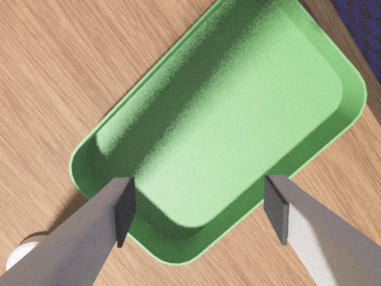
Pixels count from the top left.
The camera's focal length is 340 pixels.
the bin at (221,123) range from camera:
400 mm
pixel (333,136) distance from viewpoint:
352 mm
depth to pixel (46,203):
432 mm
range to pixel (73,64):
390 mm
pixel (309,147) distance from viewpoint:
376 mm
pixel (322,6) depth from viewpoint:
1172 mm
